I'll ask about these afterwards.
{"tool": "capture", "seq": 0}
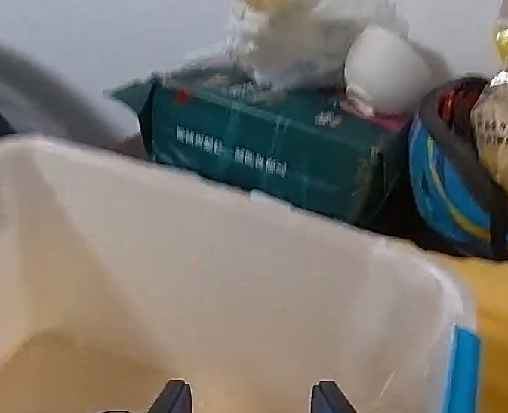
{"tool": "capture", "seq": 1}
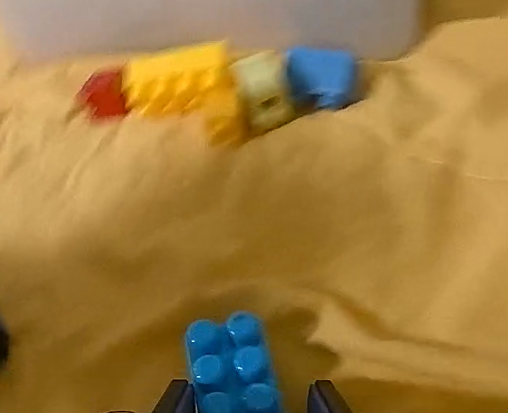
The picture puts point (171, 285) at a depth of 196mm.
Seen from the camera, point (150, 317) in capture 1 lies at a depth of 189mm.
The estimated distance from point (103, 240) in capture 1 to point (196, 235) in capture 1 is 42mm.
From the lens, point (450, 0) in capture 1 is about 259mm away.
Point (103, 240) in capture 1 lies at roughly 221mm from the camera.
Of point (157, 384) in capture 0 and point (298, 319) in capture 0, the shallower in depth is point (298, 319) in capture 0.
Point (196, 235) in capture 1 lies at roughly 207mm from the camera.
